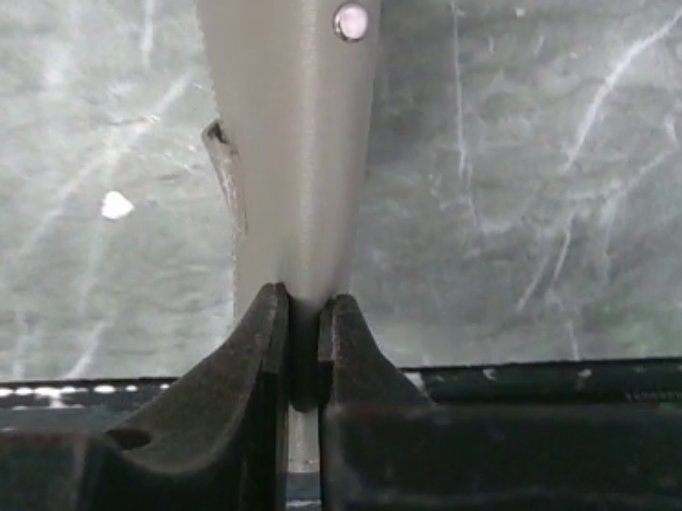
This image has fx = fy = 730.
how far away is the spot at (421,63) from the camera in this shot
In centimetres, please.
22.1cm
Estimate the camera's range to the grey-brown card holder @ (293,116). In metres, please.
0.131m
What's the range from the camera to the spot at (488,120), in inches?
9.0in
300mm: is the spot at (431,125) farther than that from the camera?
no
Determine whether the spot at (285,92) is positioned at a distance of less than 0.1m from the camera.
no
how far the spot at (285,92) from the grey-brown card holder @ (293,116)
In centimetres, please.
0.5cm
